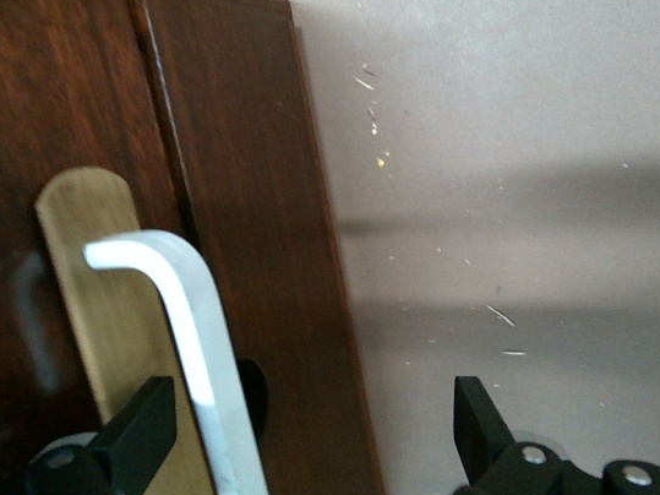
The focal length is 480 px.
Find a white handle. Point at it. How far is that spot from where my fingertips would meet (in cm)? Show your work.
Where the fingertips would meet: at (315, 393), depth ≈ 16.4 cm
White handle: at (158, 254), depth ≈ 12.4 cm
Ahead = object depth − fingertip depth = 12.4 − 16.4 = -4.0 cm
Right of the fingertips ≈ -3.9 cm
Down from the fingertips ≈ -5.2 cm
Total distance = √(ahead² + right² + down²) = √((-4.0)² + (-3.9)² + (-5.2)²) = 7.6 cm
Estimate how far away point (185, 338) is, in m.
0.126
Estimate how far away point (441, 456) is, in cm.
28.9
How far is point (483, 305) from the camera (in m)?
0.256
